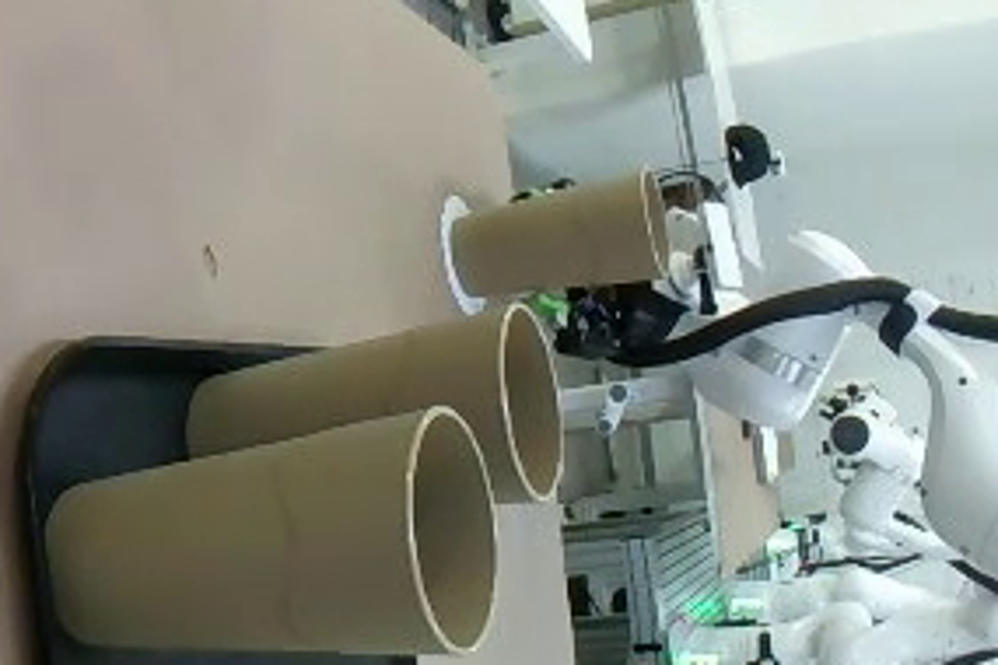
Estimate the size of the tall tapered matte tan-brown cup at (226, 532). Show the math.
Physical size ~ 16.9 cm
Endpoints: (47, 532), (491, 532)
Size in the image = 491 - 47 = 444 px
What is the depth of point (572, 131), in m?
4.147
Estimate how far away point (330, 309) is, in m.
0.747
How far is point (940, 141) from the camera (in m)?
4.879
